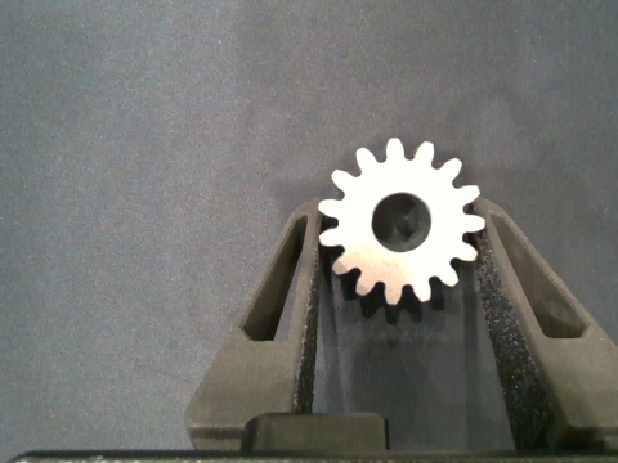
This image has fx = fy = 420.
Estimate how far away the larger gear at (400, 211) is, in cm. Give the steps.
Real size ≈ 3.8 cm
Edge pixels: (398, 139), (404, 287)
Size in pixels = √((404 - 398)² + (287 - 139)²) = 148 px
Distance = focal length · real size / size in pixels = 420 · 3.8 / 148 = 10.8 cm
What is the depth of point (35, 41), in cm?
12.2
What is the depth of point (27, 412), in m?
0.133
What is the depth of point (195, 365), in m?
0.132
